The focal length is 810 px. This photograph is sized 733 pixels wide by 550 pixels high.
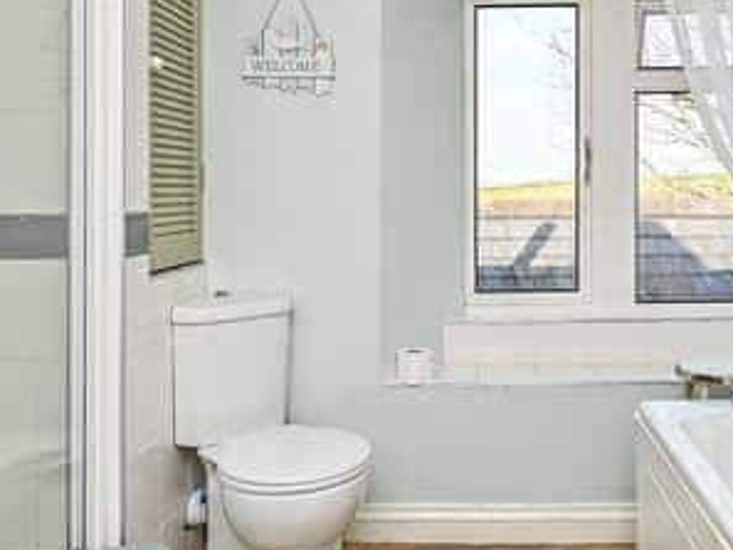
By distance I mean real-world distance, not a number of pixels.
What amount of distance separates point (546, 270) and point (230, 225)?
1148 millimetres

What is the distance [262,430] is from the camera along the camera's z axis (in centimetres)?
245

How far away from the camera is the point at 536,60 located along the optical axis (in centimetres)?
292

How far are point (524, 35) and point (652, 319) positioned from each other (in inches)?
45.4

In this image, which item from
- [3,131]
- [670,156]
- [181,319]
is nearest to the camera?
[3,131]

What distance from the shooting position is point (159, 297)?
2365 millimetres

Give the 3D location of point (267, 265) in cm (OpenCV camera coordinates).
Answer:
(-30, -4, 269)

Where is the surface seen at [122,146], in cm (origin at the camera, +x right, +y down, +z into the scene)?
(-59, -33, 211)

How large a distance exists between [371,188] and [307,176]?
0.69 ft

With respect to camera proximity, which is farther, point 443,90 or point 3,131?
point 443,90

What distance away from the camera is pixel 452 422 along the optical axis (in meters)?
2.65

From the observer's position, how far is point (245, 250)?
106 inches

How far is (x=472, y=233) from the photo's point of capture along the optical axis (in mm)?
3006

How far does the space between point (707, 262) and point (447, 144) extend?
1066 mm

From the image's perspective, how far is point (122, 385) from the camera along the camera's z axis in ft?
7.16

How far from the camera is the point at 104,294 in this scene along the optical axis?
2.13 m

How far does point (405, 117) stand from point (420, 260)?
498mm

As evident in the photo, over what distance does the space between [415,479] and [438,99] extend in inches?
50.3

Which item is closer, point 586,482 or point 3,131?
point 3,131

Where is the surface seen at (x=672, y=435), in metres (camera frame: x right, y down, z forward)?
(0.70, 0.36, 1.81)

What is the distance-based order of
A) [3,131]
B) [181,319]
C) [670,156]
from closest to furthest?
[3,131] → [181,319] → [670,156]

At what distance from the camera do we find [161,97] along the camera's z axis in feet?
7.81

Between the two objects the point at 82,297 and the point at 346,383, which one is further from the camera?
the point at 346,383
